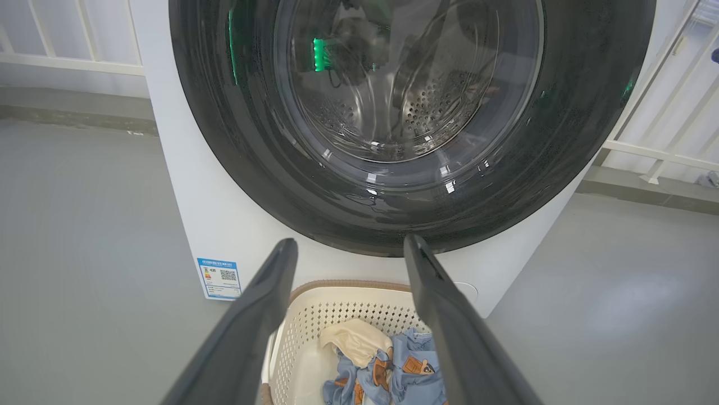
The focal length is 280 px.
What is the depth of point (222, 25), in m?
0.252
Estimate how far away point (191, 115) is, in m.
0.313
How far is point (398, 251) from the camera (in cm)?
38.8
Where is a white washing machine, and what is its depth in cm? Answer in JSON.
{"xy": [217, 217], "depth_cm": 40.1}
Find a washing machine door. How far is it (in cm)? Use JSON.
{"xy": [236, 169], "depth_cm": 32.6}
